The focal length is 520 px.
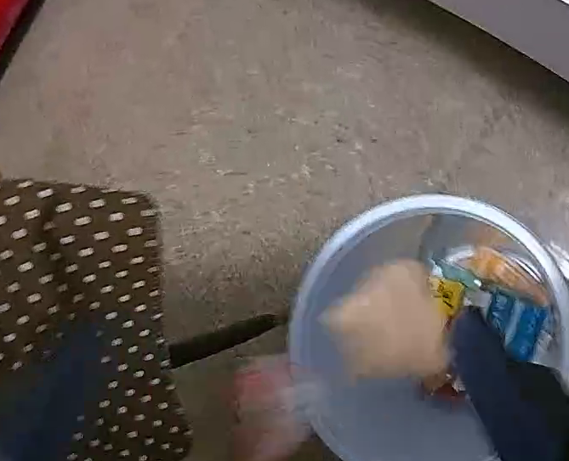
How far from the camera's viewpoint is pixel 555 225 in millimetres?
595

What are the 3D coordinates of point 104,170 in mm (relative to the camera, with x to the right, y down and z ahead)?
(-370, -120, 1028)

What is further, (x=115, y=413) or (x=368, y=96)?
(x=368, y=96)

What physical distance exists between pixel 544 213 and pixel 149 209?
52.2cm

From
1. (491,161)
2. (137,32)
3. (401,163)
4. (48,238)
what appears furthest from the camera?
(137,32)

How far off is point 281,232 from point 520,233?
1.518ft

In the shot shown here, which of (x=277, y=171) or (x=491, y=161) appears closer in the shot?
(x=491, y=161)

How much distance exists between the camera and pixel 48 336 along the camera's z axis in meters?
0.238

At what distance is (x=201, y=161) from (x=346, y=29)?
33.4cm

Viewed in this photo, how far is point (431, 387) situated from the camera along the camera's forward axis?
619mm

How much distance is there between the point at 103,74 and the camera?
107.7 centimetres

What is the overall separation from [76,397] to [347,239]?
381 mm

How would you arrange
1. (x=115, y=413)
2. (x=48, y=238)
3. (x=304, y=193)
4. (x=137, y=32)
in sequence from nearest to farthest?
(x=48, y=238) < (x=115, y=413) < (x=304, y=193) < (x=137, y=32)

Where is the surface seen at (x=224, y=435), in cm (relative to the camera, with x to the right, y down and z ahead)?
(-9.5, 33.8, 80.8)

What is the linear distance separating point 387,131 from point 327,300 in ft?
1.077

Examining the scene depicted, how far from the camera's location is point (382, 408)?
1.781 feet

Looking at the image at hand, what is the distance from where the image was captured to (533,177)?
2.020ft

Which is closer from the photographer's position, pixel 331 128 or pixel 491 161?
pixel 491 161

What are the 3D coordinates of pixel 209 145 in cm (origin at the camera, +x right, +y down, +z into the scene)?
(-12.9, -14.6, 89.1)

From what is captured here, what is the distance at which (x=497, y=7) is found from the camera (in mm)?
327

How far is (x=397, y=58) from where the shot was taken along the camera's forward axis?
0.728 meters

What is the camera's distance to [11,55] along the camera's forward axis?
1340 millimetres

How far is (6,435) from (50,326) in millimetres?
182
